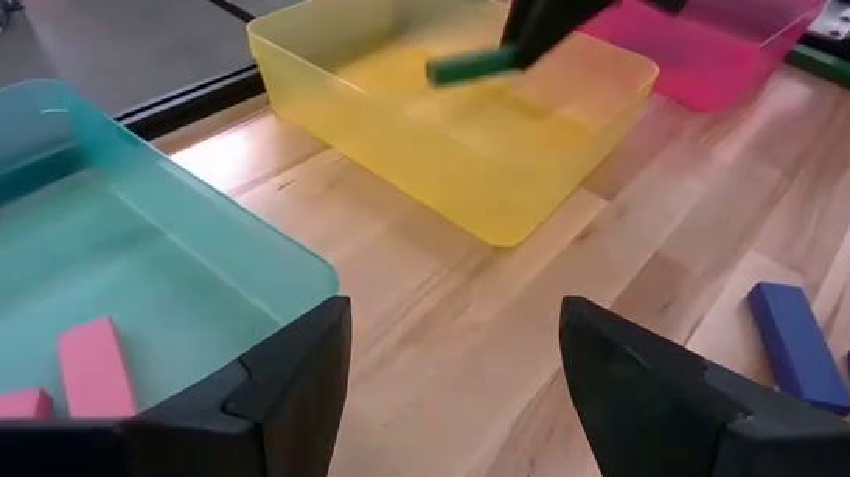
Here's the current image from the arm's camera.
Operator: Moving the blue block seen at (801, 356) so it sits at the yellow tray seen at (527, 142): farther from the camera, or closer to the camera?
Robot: Farther.
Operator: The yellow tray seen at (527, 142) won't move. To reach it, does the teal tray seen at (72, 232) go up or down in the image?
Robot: Up.
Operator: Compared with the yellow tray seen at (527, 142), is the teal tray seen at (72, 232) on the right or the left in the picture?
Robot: Left.
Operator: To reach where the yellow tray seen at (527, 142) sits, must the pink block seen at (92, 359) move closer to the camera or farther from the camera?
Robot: Farther.
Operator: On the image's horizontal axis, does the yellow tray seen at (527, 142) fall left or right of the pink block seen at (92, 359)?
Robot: Right.
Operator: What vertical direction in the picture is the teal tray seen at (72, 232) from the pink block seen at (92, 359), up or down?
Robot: Up.
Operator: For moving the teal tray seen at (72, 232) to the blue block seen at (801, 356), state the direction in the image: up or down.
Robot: Down.
